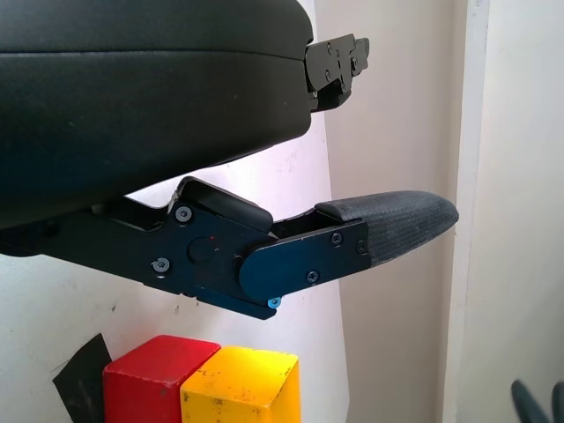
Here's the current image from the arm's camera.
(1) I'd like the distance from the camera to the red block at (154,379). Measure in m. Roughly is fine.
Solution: approximately 0.15 m
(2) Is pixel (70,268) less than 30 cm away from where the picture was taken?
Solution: yes
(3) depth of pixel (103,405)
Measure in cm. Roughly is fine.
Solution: approximately 16 cm
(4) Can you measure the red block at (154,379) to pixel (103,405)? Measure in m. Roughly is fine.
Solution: approximately 0.04 m
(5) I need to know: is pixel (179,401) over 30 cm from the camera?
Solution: no
